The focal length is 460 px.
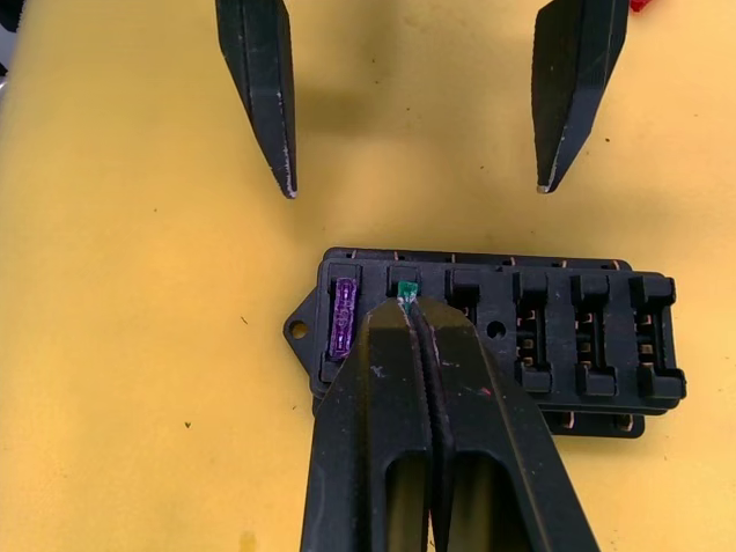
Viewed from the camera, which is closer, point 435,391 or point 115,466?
point 435,391

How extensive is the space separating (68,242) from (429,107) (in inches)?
4.61

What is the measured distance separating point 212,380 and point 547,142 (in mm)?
110

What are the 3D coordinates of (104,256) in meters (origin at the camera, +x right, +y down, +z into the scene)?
(-0.076, -0.006, 0.128)

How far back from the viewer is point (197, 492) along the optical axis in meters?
0.116

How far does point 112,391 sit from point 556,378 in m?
0.115

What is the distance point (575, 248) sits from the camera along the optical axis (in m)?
0.139

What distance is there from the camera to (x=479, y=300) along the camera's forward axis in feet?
0.373

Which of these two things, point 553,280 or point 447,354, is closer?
point 447,354

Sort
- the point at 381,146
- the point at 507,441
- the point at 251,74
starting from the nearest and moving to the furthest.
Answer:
the point at 507,441, the point at 251,74, the point at 381,146

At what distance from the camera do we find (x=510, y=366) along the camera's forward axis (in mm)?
111

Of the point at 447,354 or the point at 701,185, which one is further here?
the point at 701,185

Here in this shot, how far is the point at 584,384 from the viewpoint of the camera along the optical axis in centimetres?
10.7

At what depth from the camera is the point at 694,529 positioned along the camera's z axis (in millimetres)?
121

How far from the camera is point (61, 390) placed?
0.394ft

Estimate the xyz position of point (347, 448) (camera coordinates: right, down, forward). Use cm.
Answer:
(-0.3, 2.2, 5.9)

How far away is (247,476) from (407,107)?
4.69 inches

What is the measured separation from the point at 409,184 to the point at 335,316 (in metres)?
0.050

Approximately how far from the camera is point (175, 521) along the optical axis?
0.377ft

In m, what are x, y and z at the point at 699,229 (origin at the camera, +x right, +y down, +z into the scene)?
(0.106, -0.015, 0.142)

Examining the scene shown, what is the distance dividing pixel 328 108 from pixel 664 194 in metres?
0.113

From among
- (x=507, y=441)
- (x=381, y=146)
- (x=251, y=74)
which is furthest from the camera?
(x=381, y=146)

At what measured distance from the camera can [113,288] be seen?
126mm
